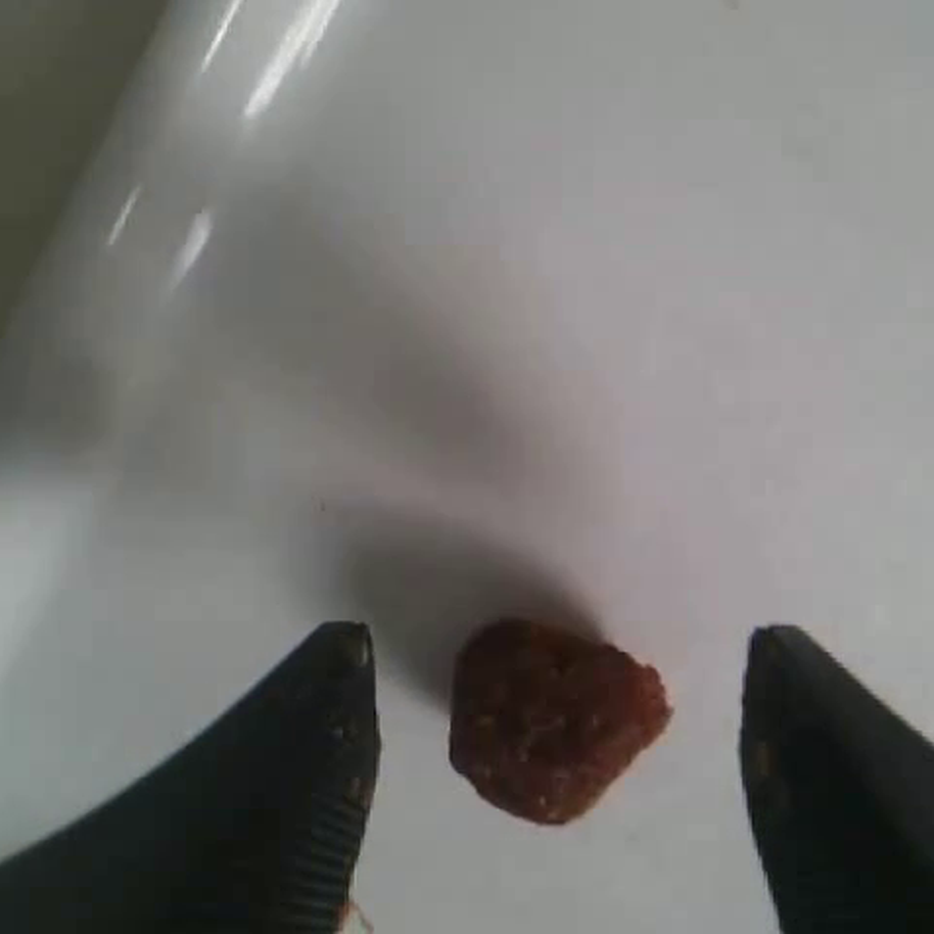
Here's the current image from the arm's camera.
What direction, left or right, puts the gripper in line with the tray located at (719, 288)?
right
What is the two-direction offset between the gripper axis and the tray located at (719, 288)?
0.9 in right, then 1.7 in up
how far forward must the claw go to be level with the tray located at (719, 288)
1.4 in
